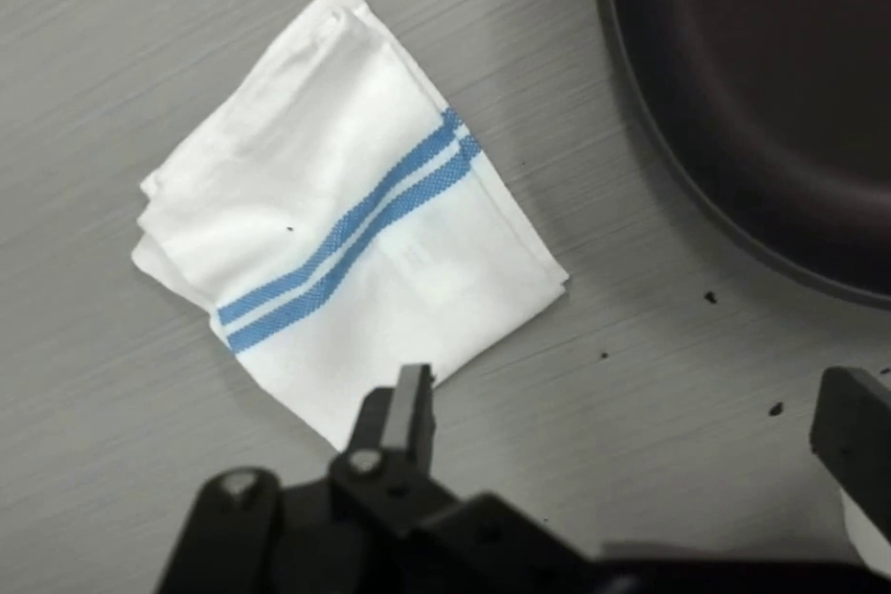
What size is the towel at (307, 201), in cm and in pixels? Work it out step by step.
Real span ≈ 16.2 cm
Edges: (224, 102), (451, 373)
Span in the image = √((451 − 224)² + (373 − 102)²) = 354 px
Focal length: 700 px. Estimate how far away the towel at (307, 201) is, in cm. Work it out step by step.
Depth = focal length × real span / span in the image = 700 × 16.2 / 354 = 32.0 cm
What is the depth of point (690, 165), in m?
0.276
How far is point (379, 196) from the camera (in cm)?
31.4
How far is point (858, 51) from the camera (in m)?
0.289
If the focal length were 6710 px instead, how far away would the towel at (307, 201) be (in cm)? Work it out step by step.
Depth = focal length × real span / span in the image = 6710 × 16.2 / 354 = 307.1 cm
